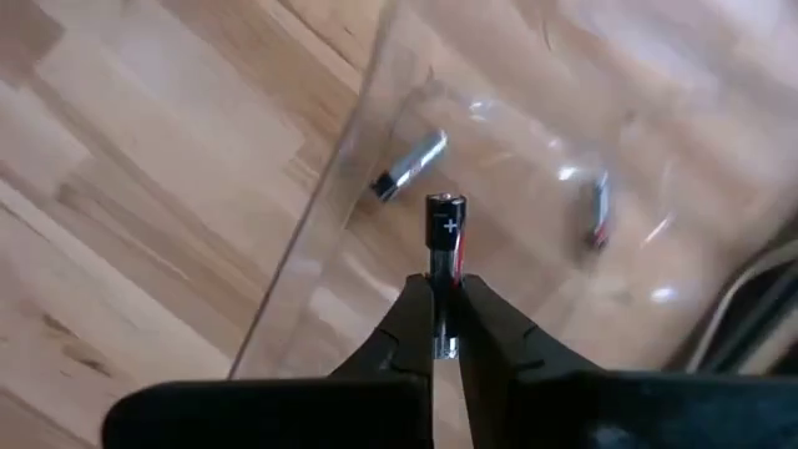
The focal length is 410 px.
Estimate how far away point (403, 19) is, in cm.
23.5
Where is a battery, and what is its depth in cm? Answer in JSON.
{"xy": [394, 178], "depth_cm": 22.7}
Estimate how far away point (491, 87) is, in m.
0.239
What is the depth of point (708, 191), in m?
0.250
